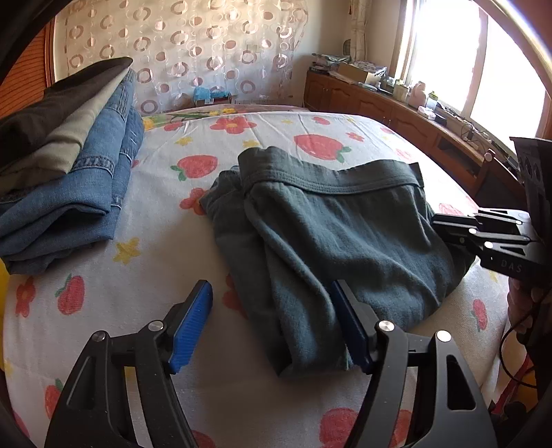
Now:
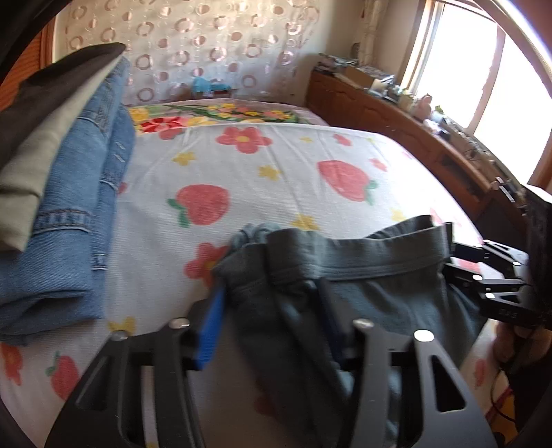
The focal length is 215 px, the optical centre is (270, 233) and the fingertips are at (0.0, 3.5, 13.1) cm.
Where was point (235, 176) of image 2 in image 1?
[224, 148]
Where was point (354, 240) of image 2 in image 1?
[315, 165]
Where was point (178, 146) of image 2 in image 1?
[179, 134]
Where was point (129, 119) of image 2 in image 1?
[139, 117]
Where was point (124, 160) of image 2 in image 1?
[136, 144]
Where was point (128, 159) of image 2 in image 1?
[140, 145]
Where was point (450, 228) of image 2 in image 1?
[416, 167]
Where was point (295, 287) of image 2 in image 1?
[255, 190]
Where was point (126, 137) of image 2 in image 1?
[138, 128]
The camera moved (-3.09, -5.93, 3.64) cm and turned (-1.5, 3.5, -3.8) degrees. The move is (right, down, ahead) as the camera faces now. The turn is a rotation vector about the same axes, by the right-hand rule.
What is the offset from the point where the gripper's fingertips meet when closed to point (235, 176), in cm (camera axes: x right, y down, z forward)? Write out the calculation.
Same point in image 1: (224, 148)
Lens distortion: too large to triangulate
Depth ~ 20.3 cm
Right of the camera ~ -3.4 cm
Down from the camera ~ -5.6 cm
Offset = (right, down, depth) - fingertips = (-3.4, -5.6, 20.3) - (0.0, 3.5, 13.1) = (-3.4, -9.1, 7.2) cm
Between the fingers? no
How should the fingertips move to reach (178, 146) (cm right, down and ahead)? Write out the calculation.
Same point in image 1: (179, 134)
Lens distortion: too large to triangulate
Depth ~ 22.1 cm
Right of the camera ~ -10.8 cm
Down from the camera ~ -10.2 cm
Offset = (right, down, depth) - fingertips = (-10.8, -10.2, 22.1) - (0.0, 3.5, 13.1) = (-10.8, -13.7, 9.0) cm
Between the fingers? no
